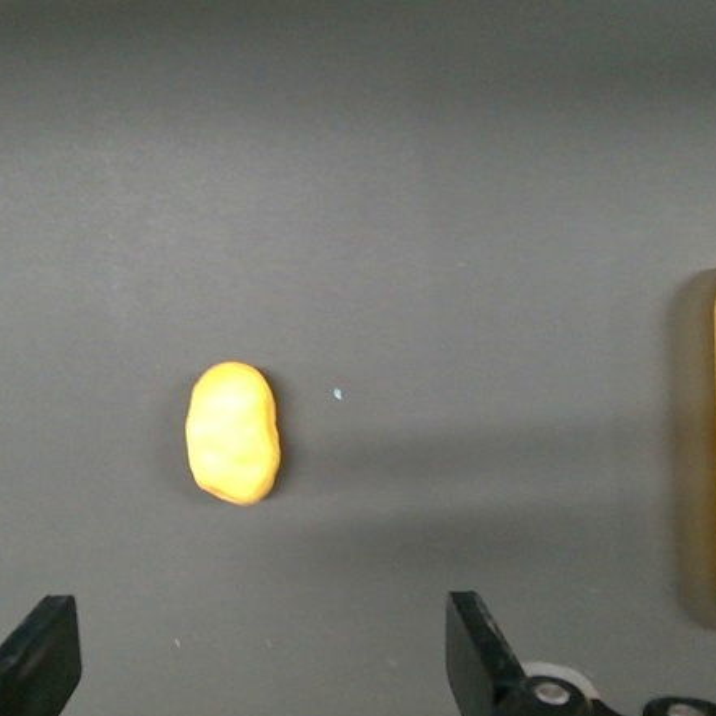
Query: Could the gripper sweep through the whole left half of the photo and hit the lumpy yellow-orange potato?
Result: yes
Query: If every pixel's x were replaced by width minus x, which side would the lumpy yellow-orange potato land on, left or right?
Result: right
